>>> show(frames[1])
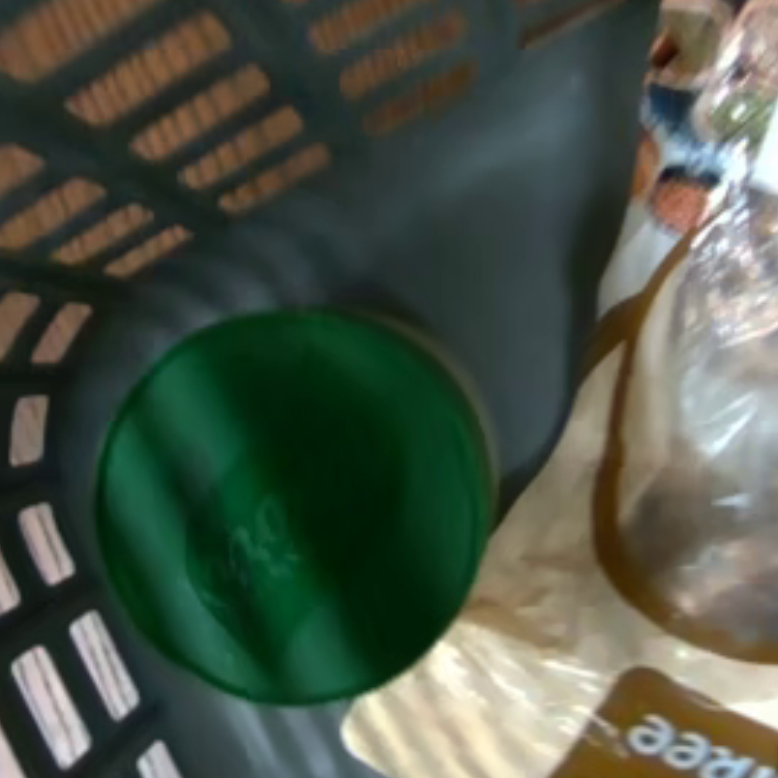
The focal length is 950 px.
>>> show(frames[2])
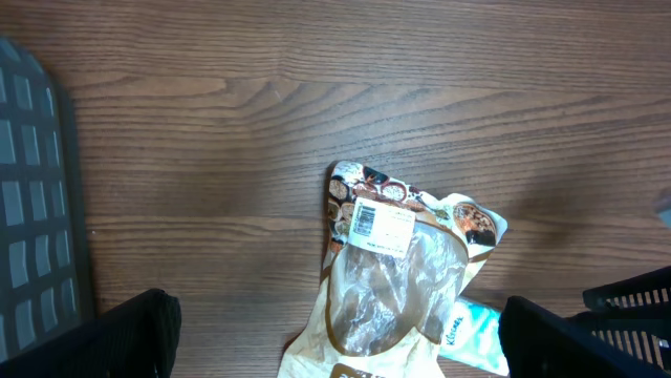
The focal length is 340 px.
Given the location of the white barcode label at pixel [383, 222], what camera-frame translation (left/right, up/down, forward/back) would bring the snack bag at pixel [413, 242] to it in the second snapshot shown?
left 1.0 in / up 0.6 in / back 0.0 in
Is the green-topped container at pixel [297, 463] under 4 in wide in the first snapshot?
yep
